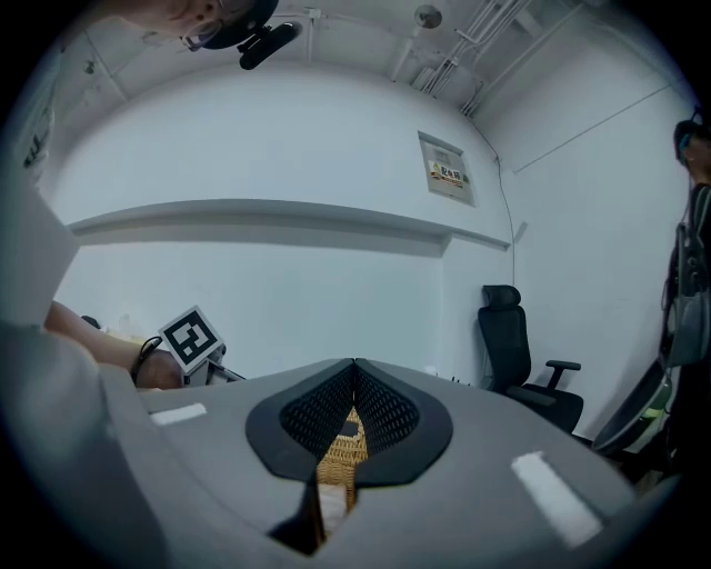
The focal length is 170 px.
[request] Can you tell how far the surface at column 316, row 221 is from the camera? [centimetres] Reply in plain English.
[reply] Roughly 82.2 centimeters.
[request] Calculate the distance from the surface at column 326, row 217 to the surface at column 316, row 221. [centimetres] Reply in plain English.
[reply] I'd say 5.7 centimeters.
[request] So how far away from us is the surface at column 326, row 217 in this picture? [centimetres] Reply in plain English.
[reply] Depth: 81.6 centimeters.
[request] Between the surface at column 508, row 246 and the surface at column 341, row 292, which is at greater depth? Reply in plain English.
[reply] Probably the surface at column 508, row 246.
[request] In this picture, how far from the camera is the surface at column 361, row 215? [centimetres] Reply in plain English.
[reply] I'd say 78.5 centimeters.
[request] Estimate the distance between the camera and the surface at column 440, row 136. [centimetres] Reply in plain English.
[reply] Estimated at 94.9 centimeters.
